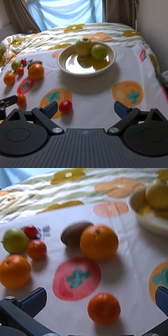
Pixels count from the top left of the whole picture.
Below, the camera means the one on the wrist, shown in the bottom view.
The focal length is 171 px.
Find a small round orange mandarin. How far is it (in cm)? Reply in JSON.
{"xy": [104, 309], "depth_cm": 18.7}
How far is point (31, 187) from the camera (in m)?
1.11
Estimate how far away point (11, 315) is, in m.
0.08
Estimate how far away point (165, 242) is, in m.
0.29
